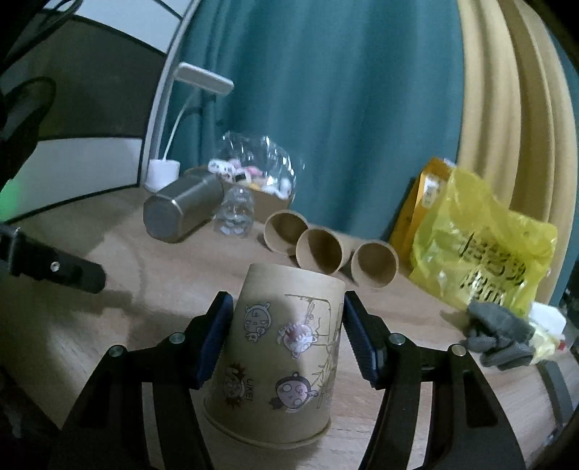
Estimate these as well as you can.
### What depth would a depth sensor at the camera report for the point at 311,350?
Roughly 80 mm.

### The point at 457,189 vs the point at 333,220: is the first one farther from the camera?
no

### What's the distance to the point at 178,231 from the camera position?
Around 288 mm.

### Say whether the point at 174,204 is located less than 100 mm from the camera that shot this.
no

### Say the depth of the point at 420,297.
Approximately 335 mm.

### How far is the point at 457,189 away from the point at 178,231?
I get 497 mm.

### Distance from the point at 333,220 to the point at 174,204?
I'd say 425 mm.

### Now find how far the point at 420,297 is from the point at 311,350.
348 mm

